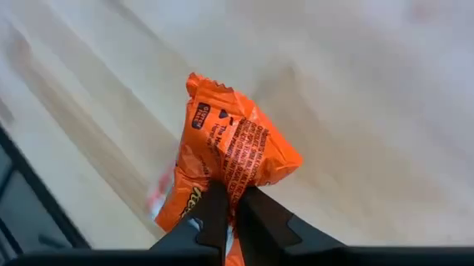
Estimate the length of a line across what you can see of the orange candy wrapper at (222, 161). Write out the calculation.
True size ≈ 4.1 cm
Edge pixels: (179, 152), (285, 176)
Size in the image = √((285 - 179)² + (176 - 152)²) = 109 px
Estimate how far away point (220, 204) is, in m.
0.081
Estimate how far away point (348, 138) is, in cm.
14.8
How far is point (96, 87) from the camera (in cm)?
22.1
